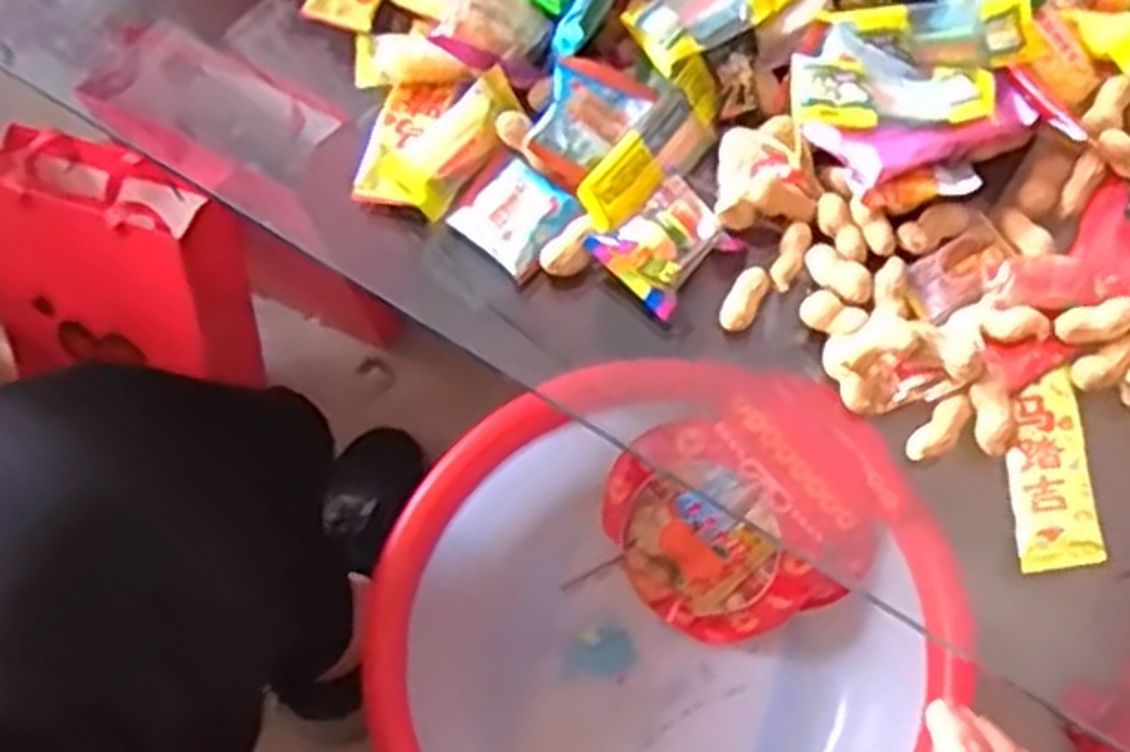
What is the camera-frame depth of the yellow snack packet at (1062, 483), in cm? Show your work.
Opposite edges: (1031, 383), (1066, 569)
True size across the view ≈ 8.1 cm
Apparent size = sqrt((1066 - 1031)^2 + (569 - 383)^2) = 189 px
Focal length ≈ 1080 px
Distance from the camera = focal length * true size / apparent size = 1080 * 8.1 / 189 = 46.3 cm
